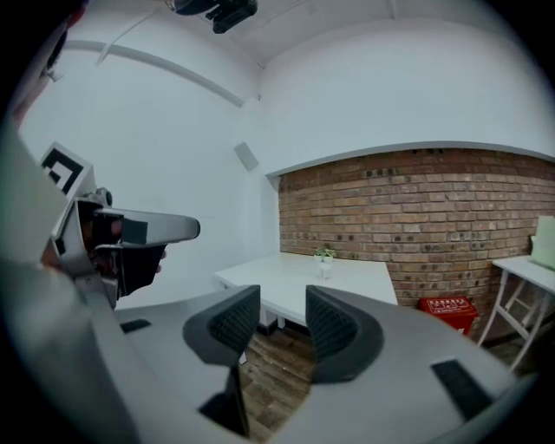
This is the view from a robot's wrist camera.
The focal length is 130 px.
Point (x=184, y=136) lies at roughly 67 centimeters from the camera.
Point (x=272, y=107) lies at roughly 101 centimeters from the camera.
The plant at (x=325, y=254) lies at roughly 78 centimeters from the camera.
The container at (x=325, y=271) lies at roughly 51 centimeters from the camera.
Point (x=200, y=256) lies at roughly 75 centimeters from the camera.
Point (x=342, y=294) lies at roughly 8 centimeters from the camera.
